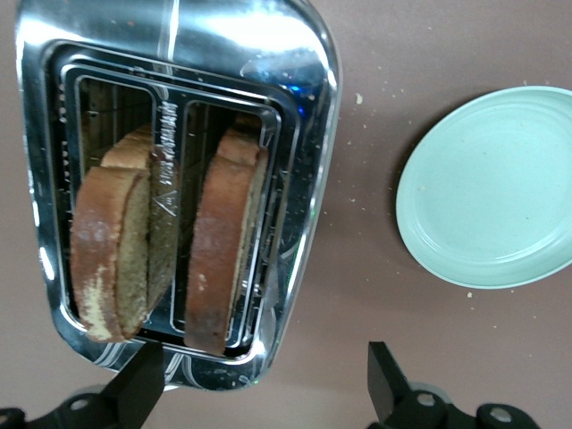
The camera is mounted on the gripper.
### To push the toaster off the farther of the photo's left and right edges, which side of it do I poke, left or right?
left

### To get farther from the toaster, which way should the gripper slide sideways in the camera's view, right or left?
right

